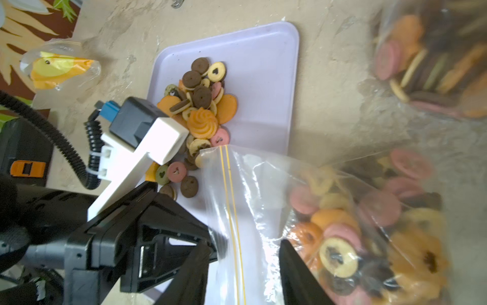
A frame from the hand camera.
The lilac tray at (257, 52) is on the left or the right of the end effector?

Right.

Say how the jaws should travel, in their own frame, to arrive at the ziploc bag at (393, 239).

Right 10.9 cm / down 2.0 cm / forward 2.2 cm.

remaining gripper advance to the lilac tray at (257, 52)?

~22.3 cm.

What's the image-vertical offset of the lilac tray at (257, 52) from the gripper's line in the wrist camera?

Up 9.8 cm.

